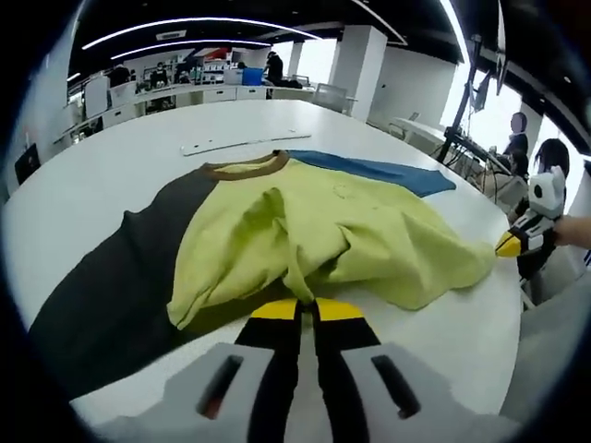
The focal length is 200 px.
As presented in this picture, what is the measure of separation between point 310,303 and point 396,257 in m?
0.068

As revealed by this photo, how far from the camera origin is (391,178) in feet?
1.077

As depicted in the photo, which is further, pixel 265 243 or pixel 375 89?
pixel 375 89

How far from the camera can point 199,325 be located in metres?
0.103

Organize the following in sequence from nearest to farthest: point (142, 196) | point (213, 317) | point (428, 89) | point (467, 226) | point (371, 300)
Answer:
point (213, 317) < point (371, 300) < point (142, 196) < point (467, 226) < point (428, 89)

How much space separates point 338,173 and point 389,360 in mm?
271

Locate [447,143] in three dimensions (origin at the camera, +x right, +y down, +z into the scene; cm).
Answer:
(68.9, -35.4, 70.1)

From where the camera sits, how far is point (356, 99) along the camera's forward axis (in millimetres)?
3474

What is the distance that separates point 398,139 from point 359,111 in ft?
12.574

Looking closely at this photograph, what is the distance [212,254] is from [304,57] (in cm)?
637.6

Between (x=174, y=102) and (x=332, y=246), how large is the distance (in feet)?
16.341

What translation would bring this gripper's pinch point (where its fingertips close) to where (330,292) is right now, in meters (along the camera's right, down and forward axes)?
(0.023, 0.008, 0.019)

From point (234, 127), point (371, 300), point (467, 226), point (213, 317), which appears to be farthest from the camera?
point (234, 127)

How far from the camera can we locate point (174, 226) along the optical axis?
0.160m

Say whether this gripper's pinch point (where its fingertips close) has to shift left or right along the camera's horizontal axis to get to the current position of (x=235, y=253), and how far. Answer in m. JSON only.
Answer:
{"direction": "left", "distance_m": 0.046}

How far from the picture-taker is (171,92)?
151.5cm

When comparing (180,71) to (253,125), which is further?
(180,71)

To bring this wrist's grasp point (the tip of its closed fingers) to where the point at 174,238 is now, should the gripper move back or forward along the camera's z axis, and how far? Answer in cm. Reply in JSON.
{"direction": "forward", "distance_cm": 2.6}

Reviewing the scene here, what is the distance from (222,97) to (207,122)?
1793 mm

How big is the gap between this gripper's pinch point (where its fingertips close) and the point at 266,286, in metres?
0.027

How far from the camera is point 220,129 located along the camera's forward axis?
0.406 metres

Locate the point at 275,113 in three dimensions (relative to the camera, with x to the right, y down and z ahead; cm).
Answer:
(-9.8, -35.1, 59.5)

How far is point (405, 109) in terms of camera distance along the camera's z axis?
3692 millimetres

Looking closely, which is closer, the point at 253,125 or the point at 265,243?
the point at 265,243

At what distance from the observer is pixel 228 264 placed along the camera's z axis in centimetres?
12.4

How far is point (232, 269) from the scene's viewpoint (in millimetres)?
122

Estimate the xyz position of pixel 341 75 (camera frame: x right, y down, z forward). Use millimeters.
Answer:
(817, -3149, 3435)
